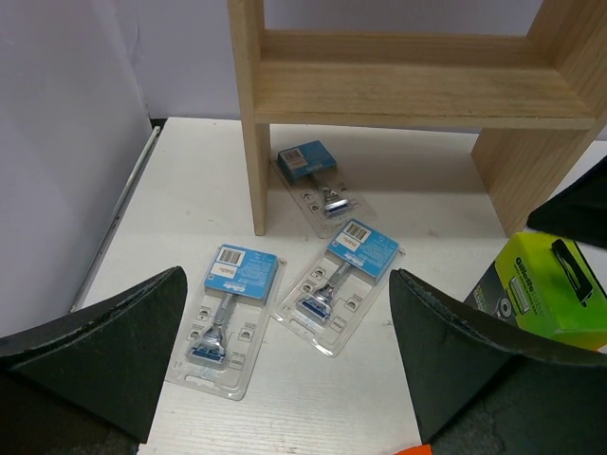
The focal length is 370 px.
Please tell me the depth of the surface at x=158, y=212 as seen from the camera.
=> 58.4 centimeters
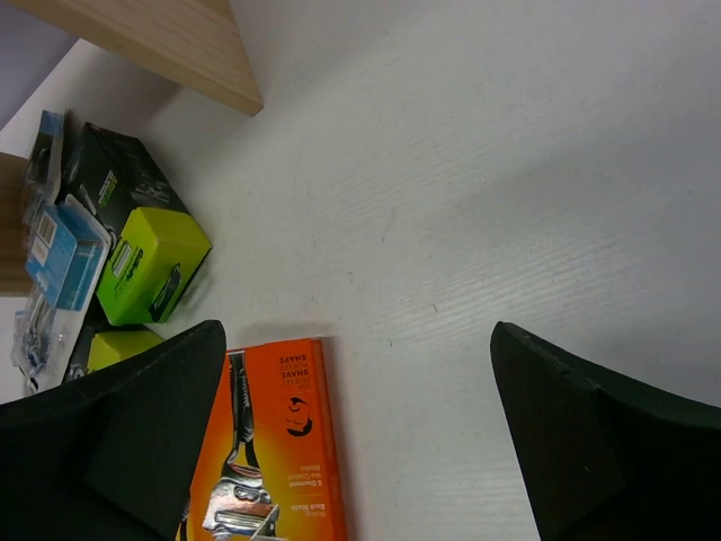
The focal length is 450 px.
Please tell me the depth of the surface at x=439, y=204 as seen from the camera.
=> 27.4 centimeters
